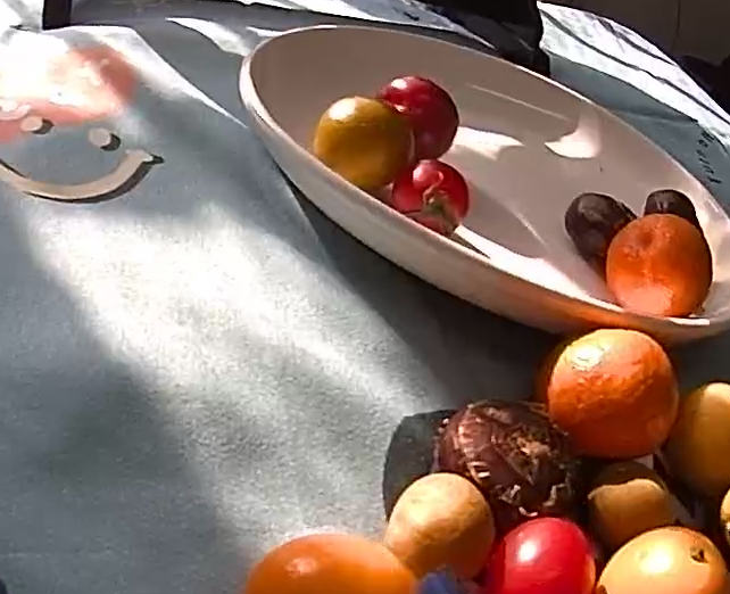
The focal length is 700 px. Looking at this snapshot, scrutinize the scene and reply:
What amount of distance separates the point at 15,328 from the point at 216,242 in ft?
0.267

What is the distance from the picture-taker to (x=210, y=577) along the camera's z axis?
148mm

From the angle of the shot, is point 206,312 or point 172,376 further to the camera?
point 206,312

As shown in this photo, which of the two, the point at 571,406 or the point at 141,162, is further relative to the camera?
the point at 141,162

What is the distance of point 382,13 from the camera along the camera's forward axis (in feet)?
1.785

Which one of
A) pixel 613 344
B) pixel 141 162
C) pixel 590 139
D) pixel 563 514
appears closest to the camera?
pixel 563 514

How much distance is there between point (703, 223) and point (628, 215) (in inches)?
3.37

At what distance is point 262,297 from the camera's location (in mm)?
226

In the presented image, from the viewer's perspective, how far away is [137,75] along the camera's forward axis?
319mm

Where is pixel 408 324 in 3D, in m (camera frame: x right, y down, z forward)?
(0.015, 0.009, 0.235)

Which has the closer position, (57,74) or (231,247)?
(231,247)

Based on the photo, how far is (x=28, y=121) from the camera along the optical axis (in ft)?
0.870

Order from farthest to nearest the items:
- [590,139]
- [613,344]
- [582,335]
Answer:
[590,139] → [582,335] → [613,344]

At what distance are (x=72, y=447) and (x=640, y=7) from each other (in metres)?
1.404

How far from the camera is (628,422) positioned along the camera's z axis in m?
0.192

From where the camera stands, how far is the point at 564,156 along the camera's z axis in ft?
1.311

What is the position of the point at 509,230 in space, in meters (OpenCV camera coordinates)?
(0.064, -0.030, 0.302)

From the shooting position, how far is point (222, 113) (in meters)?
0.310

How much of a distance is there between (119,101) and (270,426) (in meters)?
0.190

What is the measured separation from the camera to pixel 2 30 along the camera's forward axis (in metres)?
0.336

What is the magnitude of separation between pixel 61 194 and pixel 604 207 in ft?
0.728

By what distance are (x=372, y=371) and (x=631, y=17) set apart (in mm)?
1308

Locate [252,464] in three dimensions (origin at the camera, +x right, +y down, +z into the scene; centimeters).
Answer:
(-2.8, 4.3, 17.5)
